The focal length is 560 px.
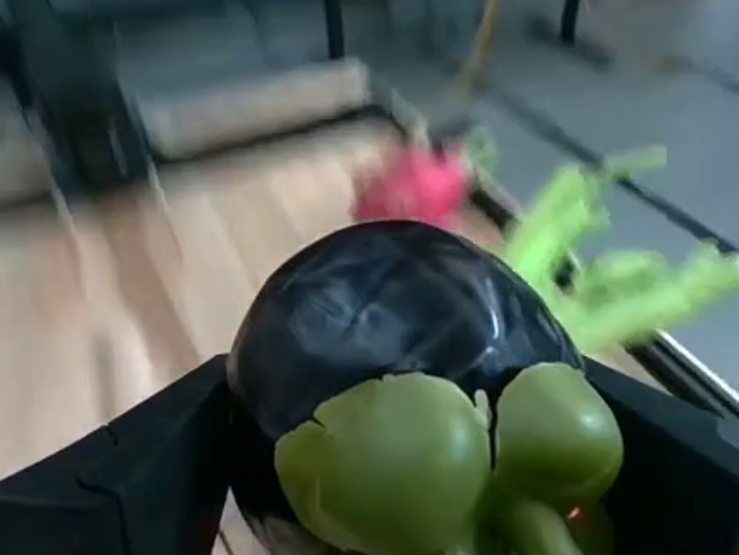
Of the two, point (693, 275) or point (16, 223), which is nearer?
point (693, 275)

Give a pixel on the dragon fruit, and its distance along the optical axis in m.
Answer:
[413,185], 0.514 m

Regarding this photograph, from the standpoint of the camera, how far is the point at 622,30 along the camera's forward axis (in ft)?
10.761

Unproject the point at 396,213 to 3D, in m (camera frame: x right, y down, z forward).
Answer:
(0.024, -0.058, 0.514)

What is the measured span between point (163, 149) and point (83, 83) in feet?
0.415

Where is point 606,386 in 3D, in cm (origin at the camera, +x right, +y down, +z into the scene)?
(3.7, 1.7, 8.8)

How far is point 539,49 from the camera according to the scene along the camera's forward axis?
10.187ft

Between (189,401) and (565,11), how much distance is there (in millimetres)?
3669

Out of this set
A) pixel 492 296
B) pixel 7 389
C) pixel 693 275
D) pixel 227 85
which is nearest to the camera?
pixel 492 296

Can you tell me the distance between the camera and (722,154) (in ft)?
7.527

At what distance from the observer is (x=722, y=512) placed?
63 millimetres

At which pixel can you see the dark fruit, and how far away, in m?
(385, 341), 0.079 m

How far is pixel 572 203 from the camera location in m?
0.299

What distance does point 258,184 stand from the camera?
0.645 metres

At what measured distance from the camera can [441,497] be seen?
66 mm

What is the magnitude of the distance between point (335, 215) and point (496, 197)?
0.171 metres

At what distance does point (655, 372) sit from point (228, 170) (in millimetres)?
496

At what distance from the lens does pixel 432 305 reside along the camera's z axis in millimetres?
82
